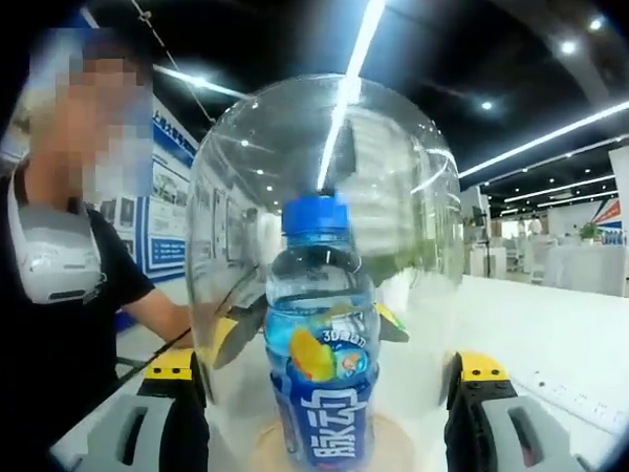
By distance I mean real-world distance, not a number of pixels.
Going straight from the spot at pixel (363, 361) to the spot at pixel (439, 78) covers two hundred ninety-six centimetres.
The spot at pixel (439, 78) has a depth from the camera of one hundred eighty-one centimetres.
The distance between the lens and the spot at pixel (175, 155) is two hundred fourteen centimetres.
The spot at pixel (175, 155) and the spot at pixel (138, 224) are one hundred five centimetres apart.
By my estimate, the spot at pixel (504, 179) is three hundred forty-one centimetres from the camera.
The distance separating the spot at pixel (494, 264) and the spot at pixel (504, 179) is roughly two hundred centimetres.
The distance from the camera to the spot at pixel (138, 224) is one hundred fifty-two centimetres.
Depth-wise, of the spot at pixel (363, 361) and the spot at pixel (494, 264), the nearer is the spot at pixel (363, 361).
